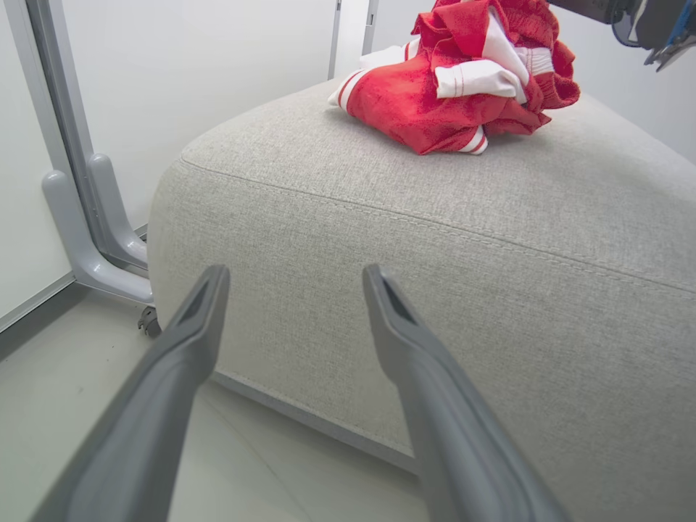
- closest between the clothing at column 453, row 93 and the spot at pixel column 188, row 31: clothing at column 453, row 93
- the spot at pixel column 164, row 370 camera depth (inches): 2.7
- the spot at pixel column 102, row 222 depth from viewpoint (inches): 21.7
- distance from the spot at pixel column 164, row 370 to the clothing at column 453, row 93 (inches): 10.4
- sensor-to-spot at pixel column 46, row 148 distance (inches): 16.9
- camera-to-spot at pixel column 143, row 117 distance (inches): 22.7
